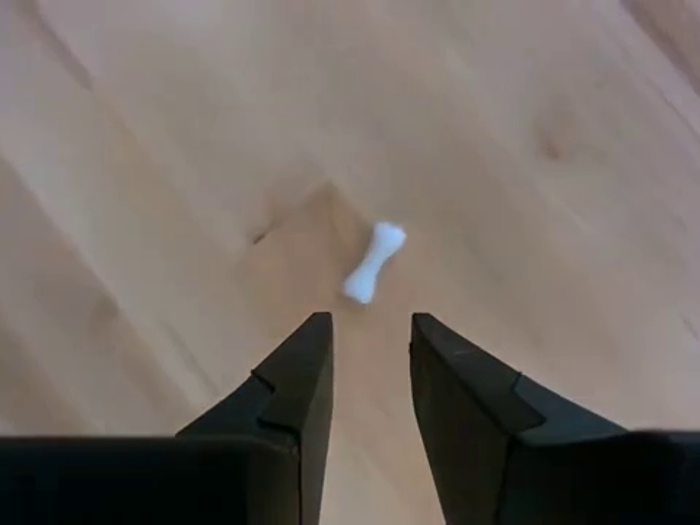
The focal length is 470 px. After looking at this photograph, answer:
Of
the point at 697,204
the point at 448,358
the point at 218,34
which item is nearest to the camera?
the point at 448,358

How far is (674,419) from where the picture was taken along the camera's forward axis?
13.1 centimetres

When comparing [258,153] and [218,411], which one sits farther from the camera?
[258,153]

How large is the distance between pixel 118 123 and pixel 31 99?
3.8cm

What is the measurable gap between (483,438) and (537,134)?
3.60 inches

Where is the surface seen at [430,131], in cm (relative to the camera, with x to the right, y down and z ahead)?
(2.3, -3.7, 13.5)

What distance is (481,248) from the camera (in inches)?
5.37

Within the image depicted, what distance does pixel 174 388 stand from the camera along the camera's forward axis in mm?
165

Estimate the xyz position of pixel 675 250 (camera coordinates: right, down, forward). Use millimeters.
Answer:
(86, -3, 126)

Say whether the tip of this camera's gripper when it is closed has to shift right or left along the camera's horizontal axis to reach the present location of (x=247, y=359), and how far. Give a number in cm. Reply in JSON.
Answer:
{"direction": "left", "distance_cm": 4.2}

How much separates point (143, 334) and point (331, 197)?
0.276 ft

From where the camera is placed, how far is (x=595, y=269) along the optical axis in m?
0.13

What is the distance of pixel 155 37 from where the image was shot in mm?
150

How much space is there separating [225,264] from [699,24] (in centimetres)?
14.6

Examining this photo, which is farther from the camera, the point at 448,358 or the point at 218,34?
the point at 218,34

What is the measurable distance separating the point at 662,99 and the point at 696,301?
0.05 meters

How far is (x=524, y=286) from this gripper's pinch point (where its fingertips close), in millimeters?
51

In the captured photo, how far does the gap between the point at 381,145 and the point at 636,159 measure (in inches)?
2.67

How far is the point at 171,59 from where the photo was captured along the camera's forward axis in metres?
0.15

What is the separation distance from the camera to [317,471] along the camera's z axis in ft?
0.25

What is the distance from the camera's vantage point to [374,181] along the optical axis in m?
0.14

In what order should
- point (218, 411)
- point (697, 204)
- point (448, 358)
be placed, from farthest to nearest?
point (697, 204) → point (448, 358) → point (218, 411)

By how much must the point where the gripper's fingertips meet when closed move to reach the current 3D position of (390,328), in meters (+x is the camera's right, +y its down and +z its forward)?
(0.005, 0.002, 0.036)

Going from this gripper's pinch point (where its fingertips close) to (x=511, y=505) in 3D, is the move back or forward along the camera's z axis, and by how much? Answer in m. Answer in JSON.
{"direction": "back", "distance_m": 0.049}

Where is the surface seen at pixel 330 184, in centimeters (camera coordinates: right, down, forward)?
(-0.6, -2.4, 14.4)

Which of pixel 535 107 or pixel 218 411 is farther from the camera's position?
pixel 535 107

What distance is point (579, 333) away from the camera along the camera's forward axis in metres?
0.13
